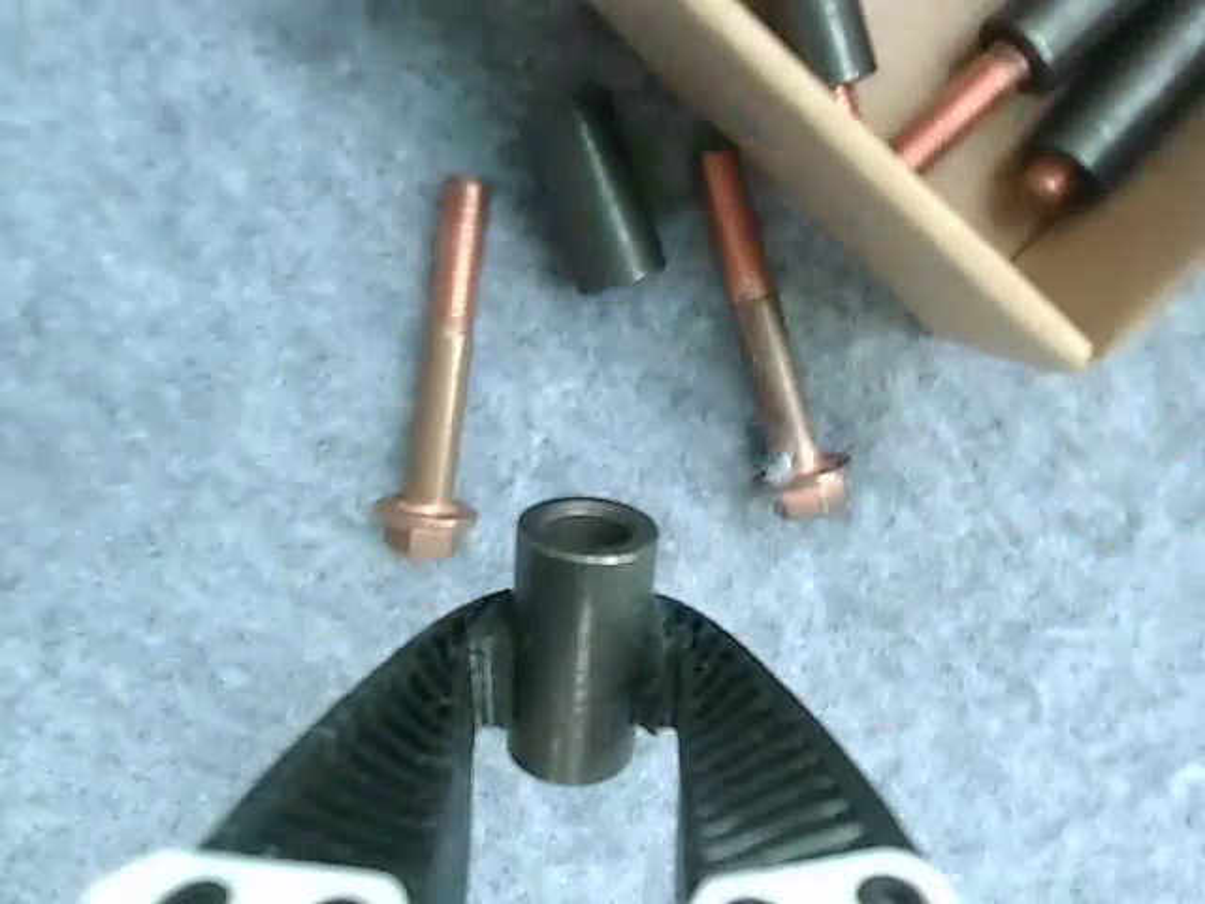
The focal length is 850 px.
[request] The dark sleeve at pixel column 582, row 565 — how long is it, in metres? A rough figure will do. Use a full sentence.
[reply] The span of the dark sleeve at pixel column 582, row 565 along its longest direction is 0.04 metres.
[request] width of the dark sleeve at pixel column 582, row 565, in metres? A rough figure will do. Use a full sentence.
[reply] The dark sleeve at pixel column 582, row 565 measures 0.02 metres across.
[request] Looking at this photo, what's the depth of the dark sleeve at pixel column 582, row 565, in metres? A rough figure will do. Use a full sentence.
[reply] From the viewpoint of this photo, the dark sleeve at pixel column 582, row 565 is 0.10 metres away.
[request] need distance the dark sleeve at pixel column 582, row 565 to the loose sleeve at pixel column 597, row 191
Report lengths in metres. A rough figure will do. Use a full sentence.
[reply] The dark sleeve at pixel column 582, row 565 and the loose sleeve at pixel column 597, row 191 sit about 0.08 metres from each other.
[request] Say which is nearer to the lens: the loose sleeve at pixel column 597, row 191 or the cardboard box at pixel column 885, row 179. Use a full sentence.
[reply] Between the loose sleeve at pixel column 597, row 191 and the cardboard box at pixel column 885, row 179, the one that comes first in depth is the cardboard box.
